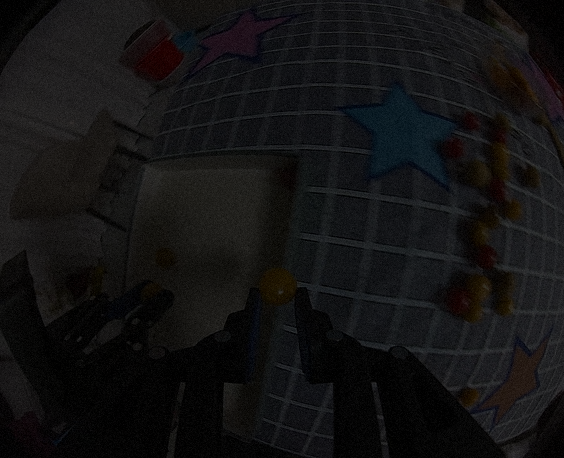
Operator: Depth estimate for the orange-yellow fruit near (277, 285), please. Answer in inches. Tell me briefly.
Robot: 4.4 in or so.
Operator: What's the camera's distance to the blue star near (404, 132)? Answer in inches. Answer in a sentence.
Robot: It's 6.3 in away.
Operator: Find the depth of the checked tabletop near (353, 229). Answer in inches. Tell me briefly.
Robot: Somewhere near 6.9 in.
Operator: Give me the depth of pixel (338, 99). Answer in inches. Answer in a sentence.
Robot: That's 7.3 in.
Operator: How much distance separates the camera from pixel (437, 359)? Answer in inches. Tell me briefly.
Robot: Close to 5.3 in.
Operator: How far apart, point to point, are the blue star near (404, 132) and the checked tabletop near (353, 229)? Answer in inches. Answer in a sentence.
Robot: It's about 4.3 in.
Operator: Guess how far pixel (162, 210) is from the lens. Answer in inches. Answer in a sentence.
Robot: Pixel (162, 210) sits about 9.6 in away.
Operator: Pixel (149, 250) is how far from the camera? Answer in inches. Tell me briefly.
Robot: Estimated at 9.8 in.
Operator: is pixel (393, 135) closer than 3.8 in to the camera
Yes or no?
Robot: no
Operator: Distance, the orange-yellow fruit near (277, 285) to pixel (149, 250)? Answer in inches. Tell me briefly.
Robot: Roughly 8.5 in.
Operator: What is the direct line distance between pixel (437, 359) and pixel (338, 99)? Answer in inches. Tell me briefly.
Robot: Close to 10.7 in.
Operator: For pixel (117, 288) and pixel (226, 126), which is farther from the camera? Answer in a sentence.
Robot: Pixel (117, 288) lies farther out.
